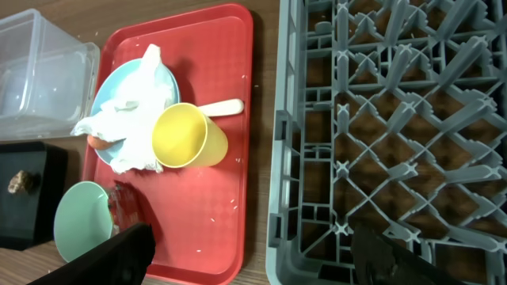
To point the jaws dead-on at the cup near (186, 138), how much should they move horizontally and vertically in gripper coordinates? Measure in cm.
8.9 left, 7.0 down
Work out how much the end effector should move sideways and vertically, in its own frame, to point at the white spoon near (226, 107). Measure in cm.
3.7 left, 3.5 down
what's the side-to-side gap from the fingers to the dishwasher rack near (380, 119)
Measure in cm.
14.4 right
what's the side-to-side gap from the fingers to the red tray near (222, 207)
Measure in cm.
4.1 left
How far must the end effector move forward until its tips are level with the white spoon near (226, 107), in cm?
27.7
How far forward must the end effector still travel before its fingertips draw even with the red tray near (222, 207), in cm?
20.9
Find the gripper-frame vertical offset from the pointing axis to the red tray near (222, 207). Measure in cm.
15.5 down
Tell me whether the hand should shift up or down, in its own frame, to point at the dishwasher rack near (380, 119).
down
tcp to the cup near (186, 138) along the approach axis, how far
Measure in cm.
24.6
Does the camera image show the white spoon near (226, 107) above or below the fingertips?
above
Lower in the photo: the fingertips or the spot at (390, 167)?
the fingertips
